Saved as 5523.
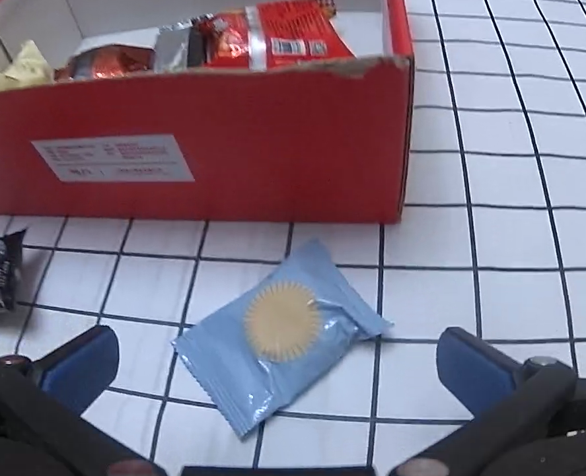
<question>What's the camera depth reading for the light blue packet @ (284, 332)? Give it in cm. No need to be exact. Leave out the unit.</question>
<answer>21</answer>
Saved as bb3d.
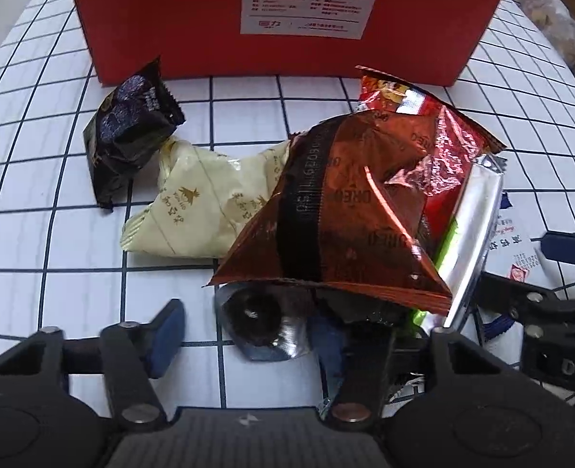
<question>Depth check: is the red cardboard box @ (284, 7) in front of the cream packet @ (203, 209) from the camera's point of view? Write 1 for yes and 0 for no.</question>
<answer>0</answer>
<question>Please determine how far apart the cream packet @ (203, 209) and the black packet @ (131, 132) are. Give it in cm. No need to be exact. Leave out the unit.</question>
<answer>5</answer>
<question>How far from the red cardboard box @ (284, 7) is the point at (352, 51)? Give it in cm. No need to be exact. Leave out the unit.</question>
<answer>6</answer>
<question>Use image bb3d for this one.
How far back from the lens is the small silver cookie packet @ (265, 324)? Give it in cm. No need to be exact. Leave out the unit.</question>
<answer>15</answer>
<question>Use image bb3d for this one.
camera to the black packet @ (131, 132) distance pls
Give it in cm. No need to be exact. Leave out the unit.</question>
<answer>15</answer>
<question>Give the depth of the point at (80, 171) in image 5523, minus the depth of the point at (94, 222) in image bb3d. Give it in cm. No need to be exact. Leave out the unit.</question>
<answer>6</answer>
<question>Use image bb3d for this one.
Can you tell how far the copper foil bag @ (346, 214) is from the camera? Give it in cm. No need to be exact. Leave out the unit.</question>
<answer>11</answer>
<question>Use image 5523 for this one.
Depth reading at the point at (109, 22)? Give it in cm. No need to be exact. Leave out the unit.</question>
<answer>39</answer>
